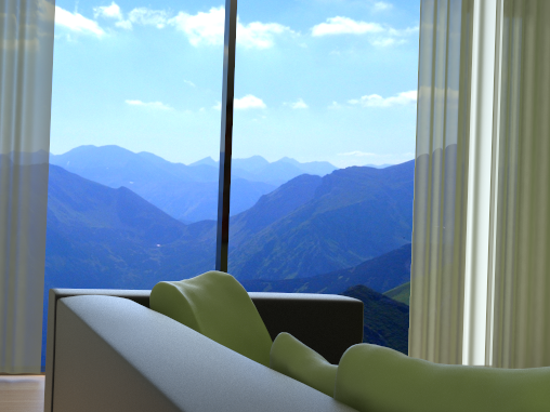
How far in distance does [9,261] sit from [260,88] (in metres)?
7.18

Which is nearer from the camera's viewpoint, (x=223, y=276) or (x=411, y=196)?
(x=223, y=276)

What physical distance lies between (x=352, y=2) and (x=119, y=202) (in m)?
3.75

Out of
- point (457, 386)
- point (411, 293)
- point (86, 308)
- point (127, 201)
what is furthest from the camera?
point (127, 201)

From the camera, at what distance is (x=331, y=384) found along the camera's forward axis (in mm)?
1548

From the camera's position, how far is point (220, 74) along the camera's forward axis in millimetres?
11768

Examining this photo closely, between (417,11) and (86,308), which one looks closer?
(86,308)

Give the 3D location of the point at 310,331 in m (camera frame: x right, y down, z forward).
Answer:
(0.11, 0.40, 3.11)

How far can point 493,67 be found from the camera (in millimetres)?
5821

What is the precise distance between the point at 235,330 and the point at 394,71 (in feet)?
30.4

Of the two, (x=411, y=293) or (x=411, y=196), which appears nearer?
(x=411, y=293)

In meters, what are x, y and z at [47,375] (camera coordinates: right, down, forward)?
(-0.72, 0.54, 3.01)

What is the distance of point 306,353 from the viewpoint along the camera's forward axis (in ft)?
5.46

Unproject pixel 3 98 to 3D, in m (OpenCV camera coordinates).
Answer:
(-1.41, -0.56, 4.92)

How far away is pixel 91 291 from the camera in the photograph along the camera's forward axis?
2.97 metres

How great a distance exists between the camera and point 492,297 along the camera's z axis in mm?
5841

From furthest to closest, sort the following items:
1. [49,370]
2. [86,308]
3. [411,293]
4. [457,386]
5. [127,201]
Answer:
[127,201]
[411,293]
[49,370]
[86,308]
[457,386]

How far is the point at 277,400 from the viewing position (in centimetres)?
125

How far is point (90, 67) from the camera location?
37.2 feet

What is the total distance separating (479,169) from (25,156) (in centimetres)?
265

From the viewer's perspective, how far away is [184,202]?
1167 cm

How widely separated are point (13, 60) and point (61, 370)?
2.73 m

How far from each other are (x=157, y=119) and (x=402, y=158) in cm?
299
